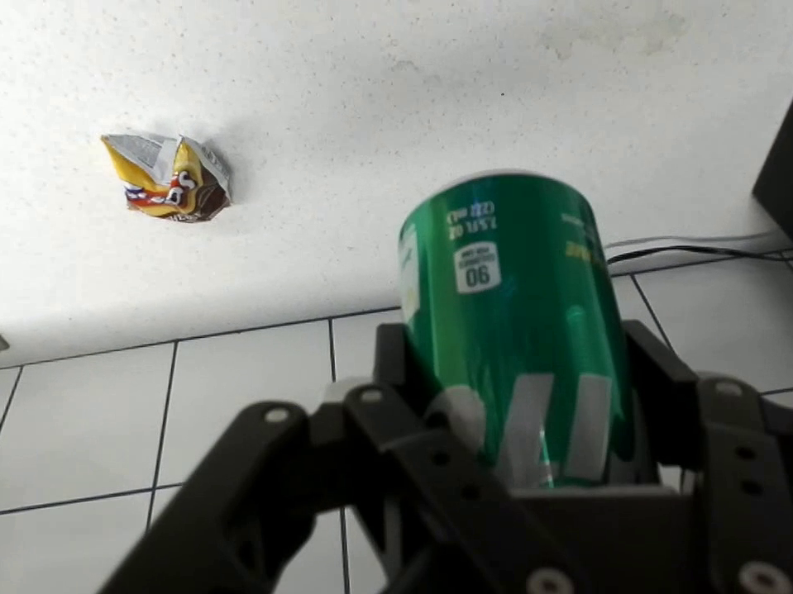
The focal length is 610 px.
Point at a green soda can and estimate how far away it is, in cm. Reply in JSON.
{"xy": [509, 306], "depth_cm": 13.3}
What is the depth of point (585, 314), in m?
0.13
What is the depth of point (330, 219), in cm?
66.9
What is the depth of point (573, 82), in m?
0.58
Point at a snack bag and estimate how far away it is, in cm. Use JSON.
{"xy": [171, 169], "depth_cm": 52.5}
